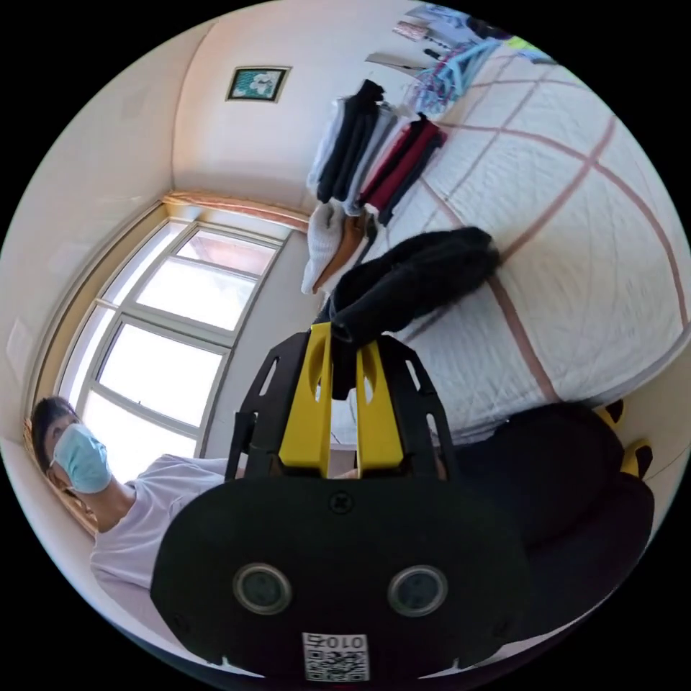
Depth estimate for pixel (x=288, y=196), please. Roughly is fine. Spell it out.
one hundred eighty-two centimetres
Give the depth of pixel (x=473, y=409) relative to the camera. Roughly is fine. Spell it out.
twenty-one centimetres
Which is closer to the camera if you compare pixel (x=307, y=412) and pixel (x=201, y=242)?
pixel (x=307, y=412)
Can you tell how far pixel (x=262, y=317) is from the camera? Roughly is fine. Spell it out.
one hundred forty-eight centimetres
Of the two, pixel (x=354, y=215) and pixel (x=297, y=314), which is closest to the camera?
pixel (x=354, y=215)
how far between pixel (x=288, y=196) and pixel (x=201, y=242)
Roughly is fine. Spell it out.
one hundred fifteen centimetres
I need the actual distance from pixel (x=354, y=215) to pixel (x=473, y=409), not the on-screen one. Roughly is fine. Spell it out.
sixty-five centimetres
